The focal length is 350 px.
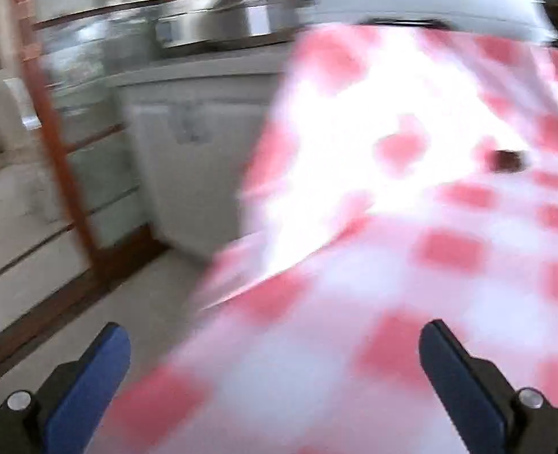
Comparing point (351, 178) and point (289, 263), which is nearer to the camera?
point (289, 263)

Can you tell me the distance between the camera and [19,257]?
1.570m

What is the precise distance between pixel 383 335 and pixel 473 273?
9.4 centimetres

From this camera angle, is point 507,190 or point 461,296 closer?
point 461,296

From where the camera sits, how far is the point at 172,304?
1226 millimetres

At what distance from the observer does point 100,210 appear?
51.91 inches

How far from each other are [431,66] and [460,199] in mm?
191

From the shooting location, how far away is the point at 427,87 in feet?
1.132

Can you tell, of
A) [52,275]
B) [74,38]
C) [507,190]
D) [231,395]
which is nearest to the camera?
[231,395]

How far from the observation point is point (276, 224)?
0.250 metres

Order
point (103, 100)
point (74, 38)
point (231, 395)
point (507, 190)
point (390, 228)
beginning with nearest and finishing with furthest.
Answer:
point (231, 395) < point (390, 228) < point (507, 190) < point (74, 38) < point (103, 100)

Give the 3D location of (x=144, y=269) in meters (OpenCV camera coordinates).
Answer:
(-0.570, 0.180, 1.415)

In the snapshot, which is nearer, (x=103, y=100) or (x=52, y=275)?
(x=103, y=100)

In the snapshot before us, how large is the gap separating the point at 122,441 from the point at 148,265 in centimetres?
137.7

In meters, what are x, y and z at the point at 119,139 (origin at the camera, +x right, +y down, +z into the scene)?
(-0.654, -0.356, 1.307)

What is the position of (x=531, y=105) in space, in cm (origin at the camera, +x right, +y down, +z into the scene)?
(37.2, -17.8, 39.8)

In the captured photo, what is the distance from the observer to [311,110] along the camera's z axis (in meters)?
0.273

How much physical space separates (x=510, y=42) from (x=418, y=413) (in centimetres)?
49.8

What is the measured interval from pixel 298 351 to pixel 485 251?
0.176m

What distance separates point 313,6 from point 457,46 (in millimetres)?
821

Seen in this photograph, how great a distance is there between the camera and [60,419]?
6.2cm

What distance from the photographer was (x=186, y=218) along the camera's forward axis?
1.212 m

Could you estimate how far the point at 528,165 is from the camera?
1.280 ft
